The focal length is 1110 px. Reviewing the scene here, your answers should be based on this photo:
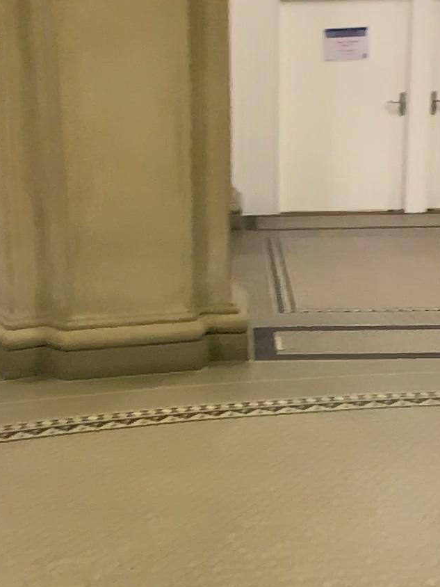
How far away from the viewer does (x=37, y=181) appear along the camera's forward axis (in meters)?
4.99

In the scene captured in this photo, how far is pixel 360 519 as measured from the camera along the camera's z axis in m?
3.43

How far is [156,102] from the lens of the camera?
5.05 m

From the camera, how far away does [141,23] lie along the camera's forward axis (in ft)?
16.3

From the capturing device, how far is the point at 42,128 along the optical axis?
4.96 m

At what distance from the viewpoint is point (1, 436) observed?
426 cm

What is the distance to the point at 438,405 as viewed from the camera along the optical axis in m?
4.54

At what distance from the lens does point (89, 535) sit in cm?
335
